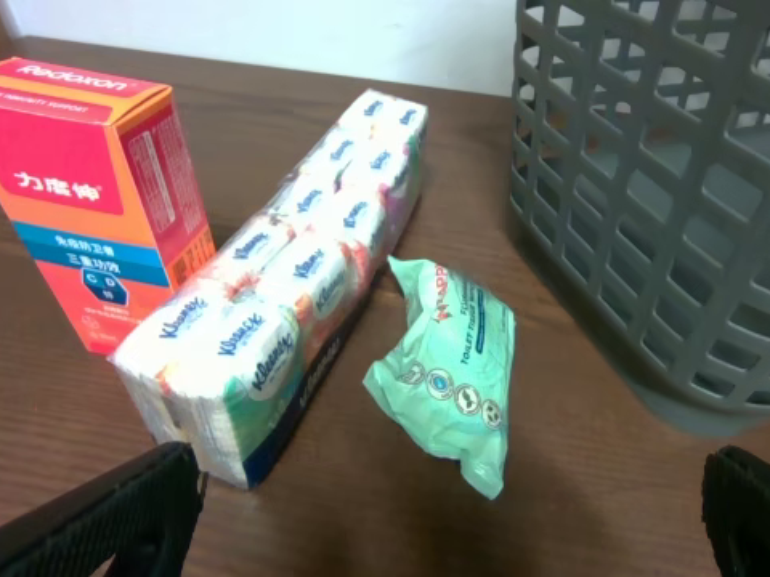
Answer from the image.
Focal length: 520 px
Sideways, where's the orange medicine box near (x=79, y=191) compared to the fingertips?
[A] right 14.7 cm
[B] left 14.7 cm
B
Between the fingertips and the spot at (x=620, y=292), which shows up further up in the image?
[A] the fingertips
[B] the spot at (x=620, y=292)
B
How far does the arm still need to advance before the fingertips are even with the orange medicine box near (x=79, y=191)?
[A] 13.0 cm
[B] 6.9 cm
A
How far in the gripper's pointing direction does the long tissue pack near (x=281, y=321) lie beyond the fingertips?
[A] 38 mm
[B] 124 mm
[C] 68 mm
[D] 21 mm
B
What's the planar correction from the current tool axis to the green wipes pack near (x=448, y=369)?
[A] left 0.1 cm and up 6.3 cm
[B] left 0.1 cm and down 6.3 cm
B
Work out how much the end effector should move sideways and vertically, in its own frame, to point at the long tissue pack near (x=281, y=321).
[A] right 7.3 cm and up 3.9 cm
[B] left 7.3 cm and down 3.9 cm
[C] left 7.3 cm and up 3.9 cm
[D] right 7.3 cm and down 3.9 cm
B
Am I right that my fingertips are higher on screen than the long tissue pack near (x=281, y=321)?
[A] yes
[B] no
B
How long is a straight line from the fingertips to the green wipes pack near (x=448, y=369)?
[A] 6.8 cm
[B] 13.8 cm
B
